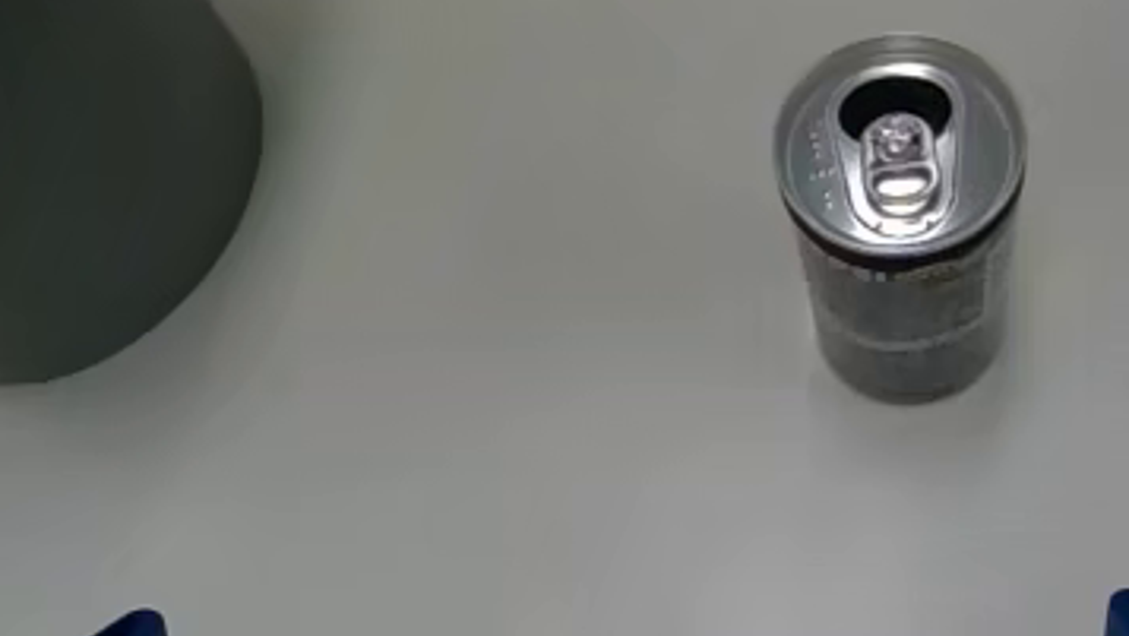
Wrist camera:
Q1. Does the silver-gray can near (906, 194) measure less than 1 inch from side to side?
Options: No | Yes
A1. No

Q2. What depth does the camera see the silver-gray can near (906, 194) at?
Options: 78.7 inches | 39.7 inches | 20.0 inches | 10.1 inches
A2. 10.1 inches

